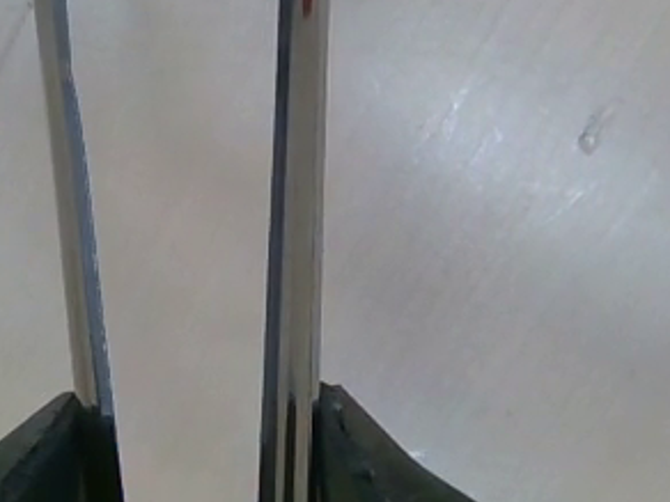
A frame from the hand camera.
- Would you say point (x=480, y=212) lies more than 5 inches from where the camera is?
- yes
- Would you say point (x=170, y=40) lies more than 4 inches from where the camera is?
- yes
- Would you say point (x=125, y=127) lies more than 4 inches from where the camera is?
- yes
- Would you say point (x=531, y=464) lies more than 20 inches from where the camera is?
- no
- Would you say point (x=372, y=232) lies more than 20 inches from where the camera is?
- no
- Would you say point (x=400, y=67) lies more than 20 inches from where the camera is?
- no
